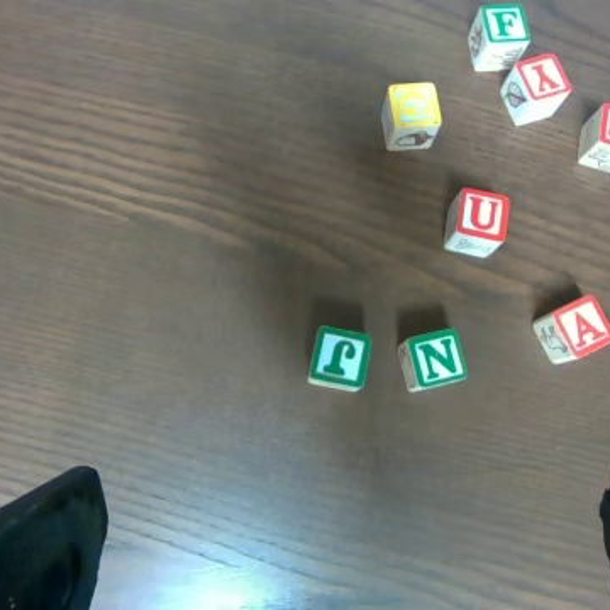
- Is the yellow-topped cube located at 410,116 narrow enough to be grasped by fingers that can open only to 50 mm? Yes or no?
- Yes.
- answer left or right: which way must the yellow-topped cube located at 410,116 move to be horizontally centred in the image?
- Left.
